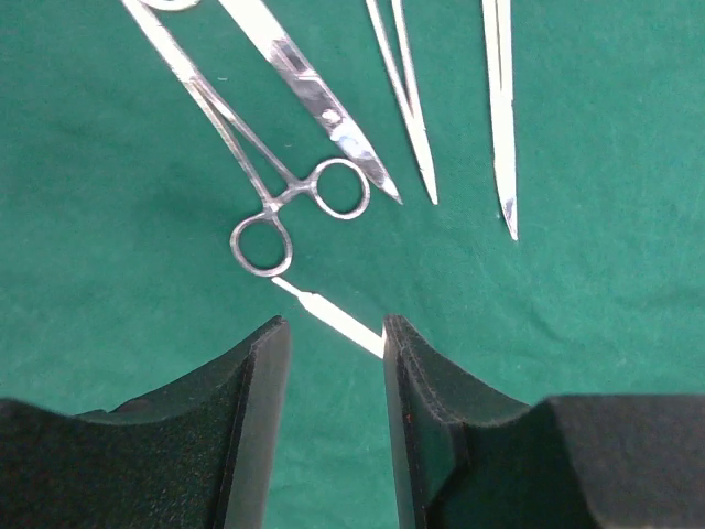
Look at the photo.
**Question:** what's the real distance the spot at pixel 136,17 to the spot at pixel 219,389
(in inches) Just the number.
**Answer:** 5.4

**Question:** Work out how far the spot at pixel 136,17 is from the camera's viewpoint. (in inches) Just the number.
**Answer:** 5.8

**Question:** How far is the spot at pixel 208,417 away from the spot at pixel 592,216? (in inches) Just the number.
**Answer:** 8.8

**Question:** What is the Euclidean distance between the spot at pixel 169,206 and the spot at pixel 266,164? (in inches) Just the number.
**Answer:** 1.7

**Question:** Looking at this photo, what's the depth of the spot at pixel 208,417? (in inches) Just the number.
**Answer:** 2.7

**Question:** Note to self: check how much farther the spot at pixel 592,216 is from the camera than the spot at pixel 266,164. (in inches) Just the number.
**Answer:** 1.9

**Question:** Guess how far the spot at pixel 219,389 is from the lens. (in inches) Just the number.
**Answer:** 3.2

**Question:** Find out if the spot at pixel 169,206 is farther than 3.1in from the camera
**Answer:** Yes

